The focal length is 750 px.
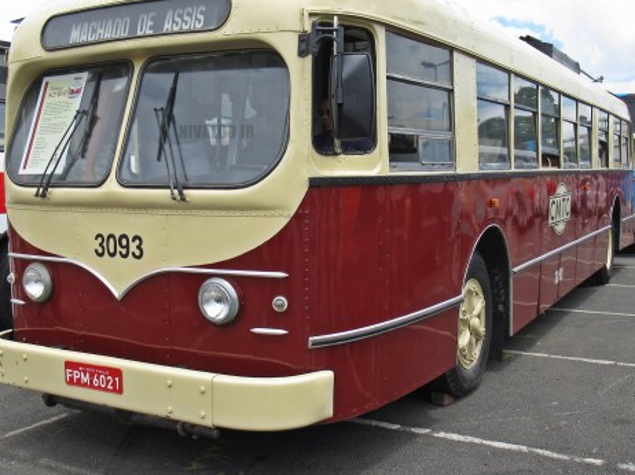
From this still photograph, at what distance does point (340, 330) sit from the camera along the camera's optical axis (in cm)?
379

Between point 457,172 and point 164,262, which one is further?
point 457,172

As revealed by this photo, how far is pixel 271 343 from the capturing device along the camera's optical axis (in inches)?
146

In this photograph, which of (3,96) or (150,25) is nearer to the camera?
(150,25)

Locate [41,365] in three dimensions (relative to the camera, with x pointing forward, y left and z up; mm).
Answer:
(4147, 1549, -723)

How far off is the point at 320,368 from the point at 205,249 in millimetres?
841

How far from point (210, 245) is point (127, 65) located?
3.94 feet

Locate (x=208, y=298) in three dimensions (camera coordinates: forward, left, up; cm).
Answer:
(380, 56, -31)

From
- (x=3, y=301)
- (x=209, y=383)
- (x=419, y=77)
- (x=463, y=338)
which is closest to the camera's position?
(x=209, y=383)

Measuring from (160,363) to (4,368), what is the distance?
103 centimetres

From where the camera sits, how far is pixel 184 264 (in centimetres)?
387

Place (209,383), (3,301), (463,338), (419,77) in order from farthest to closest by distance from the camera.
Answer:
(3,301), (463,338), (419,77), (209,383)

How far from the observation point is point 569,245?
27.4 feet

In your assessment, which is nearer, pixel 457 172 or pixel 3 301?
pixel 457 172

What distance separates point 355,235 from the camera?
3.86 metres

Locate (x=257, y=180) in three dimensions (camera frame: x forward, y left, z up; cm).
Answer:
(368, 30, 28)

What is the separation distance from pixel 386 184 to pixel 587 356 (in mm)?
3778

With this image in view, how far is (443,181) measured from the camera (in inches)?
186

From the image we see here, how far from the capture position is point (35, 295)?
14.6 ft

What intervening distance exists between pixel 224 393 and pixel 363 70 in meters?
1.69

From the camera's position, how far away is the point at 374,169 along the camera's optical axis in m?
4.00

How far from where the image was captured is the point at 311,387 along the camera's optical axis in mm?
3571

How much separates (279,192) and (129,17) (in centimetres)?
138
